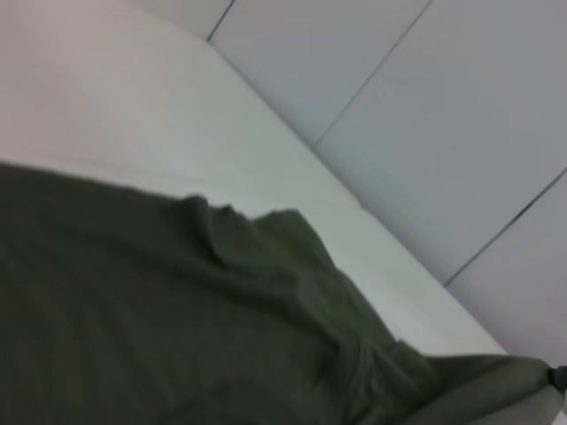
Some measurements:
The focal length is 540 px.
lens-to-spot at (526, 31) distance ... 94 centimetres
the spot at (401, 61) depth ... 106 centimetres
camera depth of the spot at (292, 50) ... 120 centimetres
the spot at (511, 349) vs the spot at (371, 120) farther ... The spot at (371, 120)
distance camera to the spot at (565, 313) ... 90 centimetres
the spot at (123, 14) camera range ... 100 centimetres
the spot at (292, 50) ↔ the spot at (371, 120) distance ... 26 centimetres
